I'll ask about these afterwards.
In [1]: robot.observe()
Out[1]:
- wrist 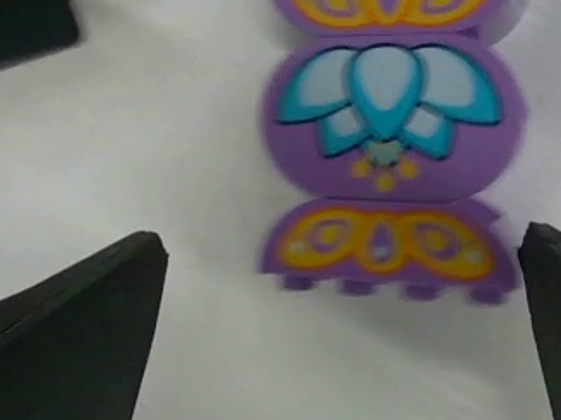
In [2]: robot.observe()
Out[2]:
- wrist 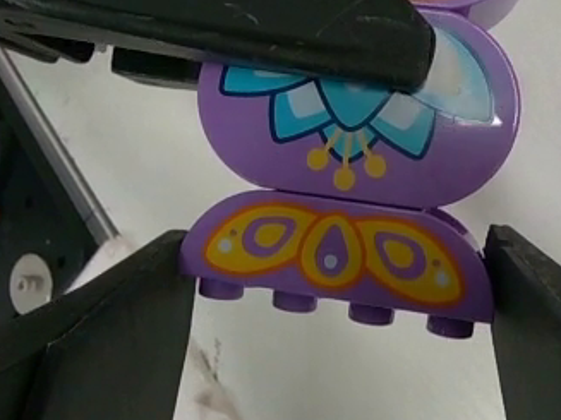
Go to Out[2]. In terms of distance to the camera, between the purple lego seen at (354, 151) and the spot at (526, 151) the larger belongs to the spot at (526, 151).
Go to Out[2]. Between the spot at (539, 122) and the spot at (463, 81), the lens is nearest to the spot at (463, 81).
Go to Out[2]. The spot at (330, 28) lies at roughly 4.6 inches from the camera.
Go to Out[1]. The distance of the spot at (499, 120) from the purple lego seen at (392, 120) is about 1.0 inches.
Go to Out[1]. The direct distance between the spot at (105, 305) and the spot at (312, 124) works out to 2.6 inches.
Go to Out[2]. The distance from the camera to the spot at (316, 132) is 5.1 inches.
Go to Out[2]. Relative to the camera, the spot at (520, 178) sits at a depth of 8.7 inches.
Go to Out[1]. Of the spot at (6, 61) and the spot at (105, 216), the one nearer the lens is the spot at (6, 61).
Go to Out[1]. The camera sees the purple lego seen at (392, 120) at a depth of 6.0 inches.
